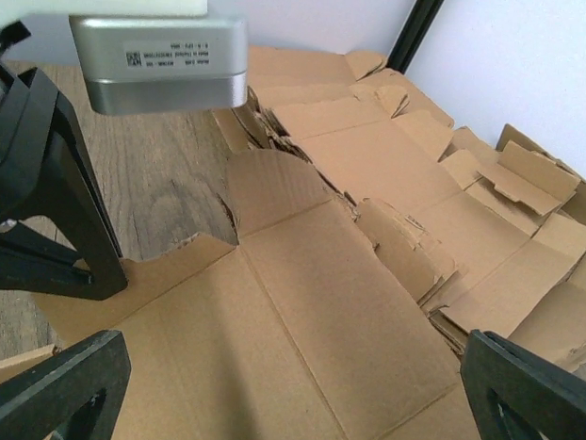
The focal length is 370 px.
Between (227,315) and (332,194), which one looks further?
(332,194)

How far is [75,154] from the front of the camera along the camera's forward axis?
5.00 inches

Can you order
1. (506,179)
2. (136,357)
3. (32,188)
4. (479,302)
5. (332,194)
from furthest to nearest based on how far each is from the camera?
(506,179)
(479,302)
(332,194)
(136,357)
(32,188)

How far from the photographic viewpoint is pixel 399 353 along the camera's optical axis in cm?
16.1

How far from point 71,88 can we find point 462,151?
0.480 m

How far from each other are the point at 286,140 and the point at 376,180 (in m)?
0.114

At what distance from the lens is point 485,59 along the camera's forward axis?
0.533m

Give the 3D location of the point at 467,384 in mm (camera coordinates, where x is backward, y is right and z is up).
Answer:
(-93, 45, -42)

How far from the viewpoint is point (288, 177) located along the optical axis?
0.608 ft

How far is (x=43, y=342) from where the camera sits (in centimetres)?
23.4

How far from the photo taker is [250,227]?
0.186 metres

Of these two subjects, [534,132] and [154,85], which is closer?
[154,85]

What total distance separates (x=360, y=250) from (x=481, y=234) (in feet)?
0.932

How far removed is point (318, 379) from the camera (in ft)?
0.514

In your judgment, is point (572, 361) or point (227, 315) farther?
point (572, 361)

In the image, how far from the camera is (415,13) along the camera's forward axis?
61.4 centimetres

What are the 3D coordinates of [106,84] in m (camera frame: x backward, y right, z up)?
(-0.089, -0.046, 0.033)

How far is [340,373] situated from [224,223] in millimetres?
216

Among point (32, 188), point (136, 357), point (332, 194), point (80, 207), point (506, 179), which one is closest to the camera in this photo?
point (32, 188)

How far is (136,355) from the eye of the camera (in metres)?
0.170

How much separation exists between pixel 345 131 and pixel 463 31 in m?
0.287

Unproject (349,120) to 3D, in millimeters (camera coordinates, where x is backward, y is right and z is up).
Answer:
(-469, 71, 127)

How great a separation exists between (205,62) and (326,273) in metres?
0.114
